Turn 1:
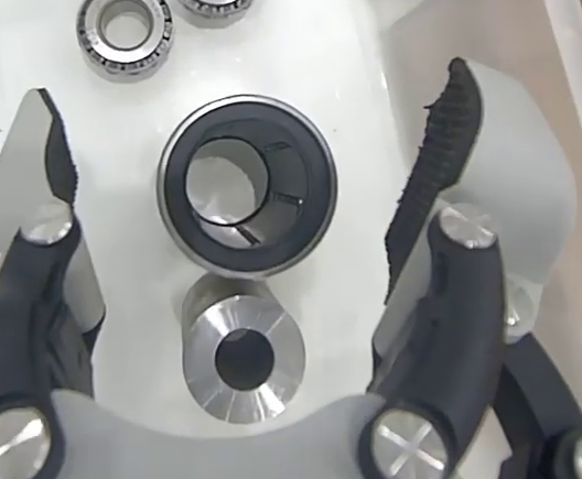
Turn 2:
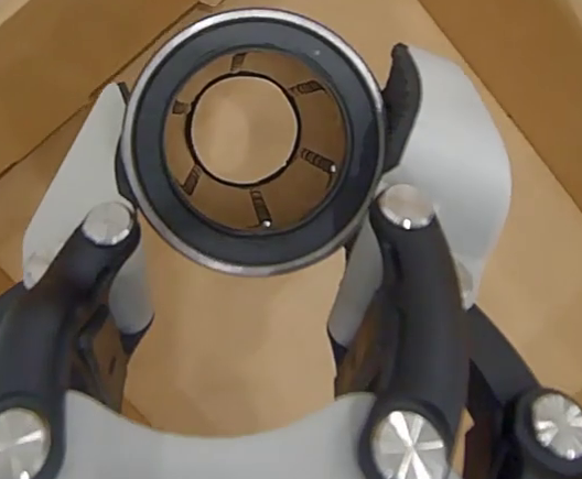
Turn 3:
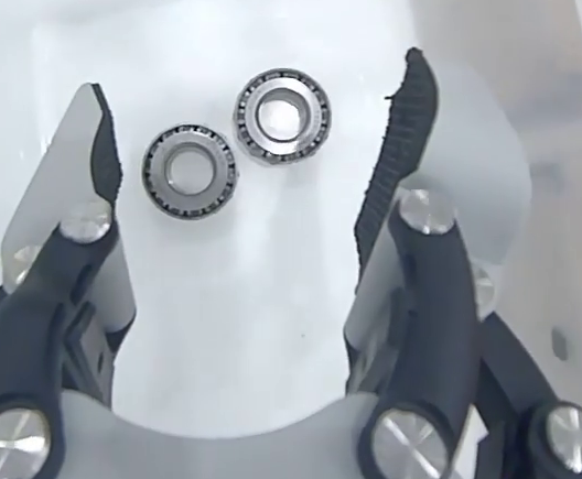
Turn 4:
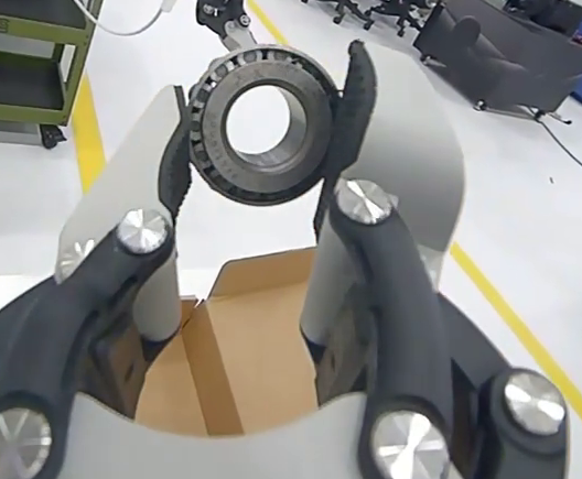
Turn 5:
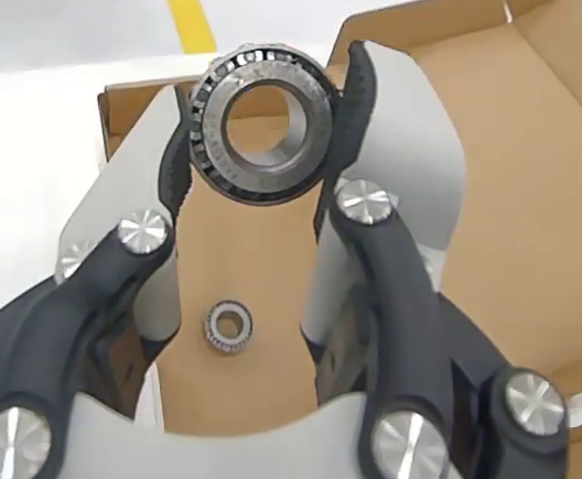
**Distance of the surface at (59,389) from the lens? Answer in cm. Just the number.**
7.0

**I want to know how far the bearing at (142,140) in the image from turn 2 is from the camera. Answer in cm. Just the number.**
10.2

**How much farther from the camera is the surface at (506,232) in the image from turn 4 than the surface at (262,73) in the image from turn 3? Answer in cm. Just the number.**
236.7

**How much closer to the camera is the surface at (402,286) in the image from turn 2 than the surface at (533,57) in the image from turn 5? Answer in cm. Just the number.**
41.8

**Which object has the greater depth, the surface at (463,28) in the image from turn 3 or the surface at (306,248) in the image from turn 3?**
surface at (306,248) in the image from turn 3

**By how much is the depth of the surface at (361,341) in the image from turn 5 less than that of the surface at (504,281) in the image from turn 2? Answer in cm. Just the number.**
16.6

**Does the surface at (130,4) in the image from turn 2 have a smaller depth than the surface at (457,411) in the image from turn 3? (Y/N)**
N

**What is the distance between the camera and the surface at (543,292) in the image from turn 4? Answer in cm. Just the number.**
234.3

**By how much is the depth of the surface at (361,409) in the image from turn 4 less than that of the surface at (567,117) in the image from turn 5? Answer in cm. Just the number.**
40.4

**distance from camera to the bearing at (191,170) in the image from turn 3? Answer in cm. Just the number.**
21.1

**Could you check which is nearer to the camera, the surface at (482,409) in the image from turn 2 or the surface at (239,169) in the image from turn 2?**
surface at (482,409) in the image from turn 2

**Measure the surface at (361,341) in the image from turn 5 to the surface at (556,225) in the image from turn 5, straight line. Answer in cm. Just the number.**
40.7

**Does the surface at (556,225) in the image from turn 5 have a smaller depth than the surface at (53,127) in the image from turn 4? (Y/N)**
Y

